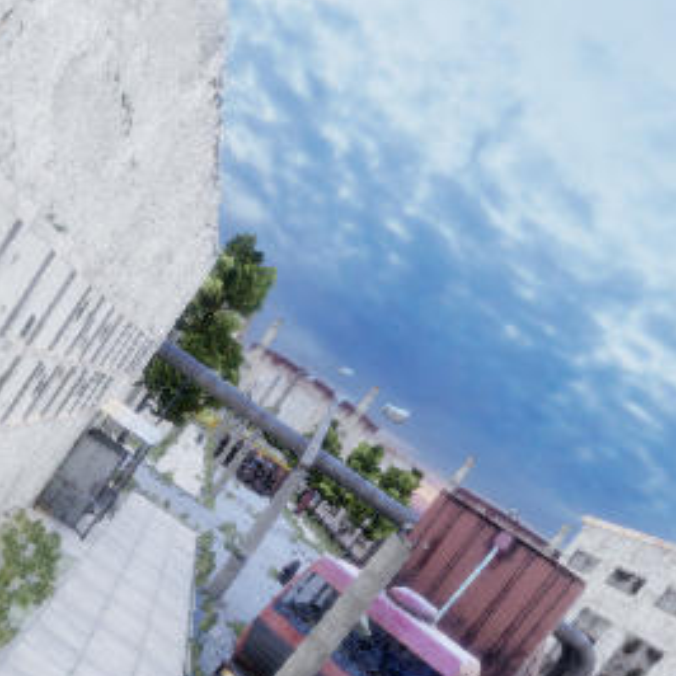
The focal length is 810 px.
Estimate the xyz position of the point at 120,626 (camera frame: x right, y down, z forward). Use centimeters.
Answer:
(-422, 567, 1487)

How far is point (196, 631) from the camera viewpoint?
59.9 feet

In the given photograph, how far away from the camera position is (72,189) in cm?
739

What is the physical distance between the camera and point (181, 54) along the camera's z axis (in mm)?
8294

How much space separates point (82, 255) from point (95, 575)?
10.2m

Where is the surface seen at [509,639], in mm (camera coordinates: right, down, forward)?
(3069, 5548, 15053)

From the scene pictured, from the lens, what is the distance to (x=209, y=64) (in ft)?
31.4

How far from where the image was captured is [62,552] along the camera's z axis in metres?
16.8

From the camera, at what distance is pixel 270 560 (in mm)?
38150

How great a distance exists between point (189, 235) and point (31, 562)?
22.7 ft

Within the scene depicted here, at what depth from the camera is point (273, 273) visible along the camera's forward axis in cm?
3014

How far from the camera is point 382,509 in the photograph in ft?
82.7

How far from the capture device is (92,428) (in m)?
20.7

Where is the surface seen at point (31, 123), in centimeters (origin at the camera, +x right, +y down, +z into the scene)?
(-213, -145, 569)

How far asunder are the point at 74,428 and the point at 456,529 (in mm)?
8331
